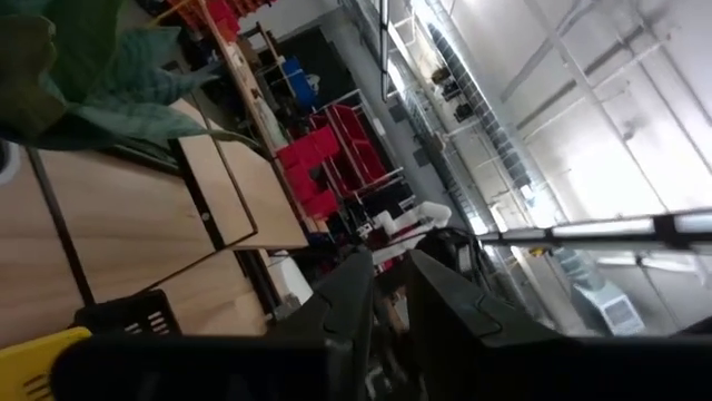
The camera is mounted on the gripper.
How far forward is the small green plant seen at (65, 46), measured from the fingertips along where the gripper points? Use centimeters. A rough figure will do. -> 12 centimeters from the fingertips.
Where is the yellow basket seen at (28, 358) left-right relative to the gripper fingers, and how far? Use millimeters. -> 231 millimeters left.
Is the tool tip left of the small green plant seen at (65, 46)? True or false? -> false
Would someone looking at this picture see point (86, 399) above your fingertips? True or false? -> False.
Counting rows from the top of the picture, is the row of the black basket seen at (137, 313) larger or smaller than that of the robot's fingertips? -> The row number is larger for the black basket seen at (137, 313).
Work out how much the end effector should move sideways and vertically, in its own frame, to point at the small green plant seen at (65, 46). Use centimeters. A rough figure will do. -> The gripper should go 18 centimeters left and 7 centimeters up.
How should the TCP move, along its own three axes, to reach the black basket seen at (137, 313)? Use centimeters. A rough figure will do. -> The TCP reaches the black basket seen at (137, 313) after a tool-frame translation of 25 centimeters left, 19 centimeters down and 22 centimeters forward.
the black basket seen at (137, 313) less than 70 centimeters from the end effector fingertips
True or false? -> true
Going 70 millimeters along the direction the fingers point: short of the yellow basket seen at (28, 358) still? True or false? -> true
